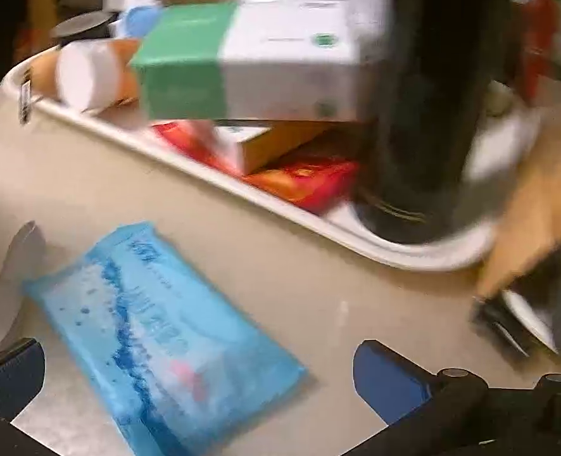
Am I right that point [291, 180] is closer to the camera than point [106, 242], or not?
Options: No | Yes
No
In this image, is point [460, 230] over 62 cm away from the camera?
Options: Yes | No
No
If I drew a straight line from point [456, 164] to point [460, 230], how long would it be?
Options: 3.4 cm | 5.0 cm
5.0 cm
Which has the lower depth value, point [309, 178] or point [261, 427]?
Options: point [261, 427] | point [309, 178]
point [261, 427]
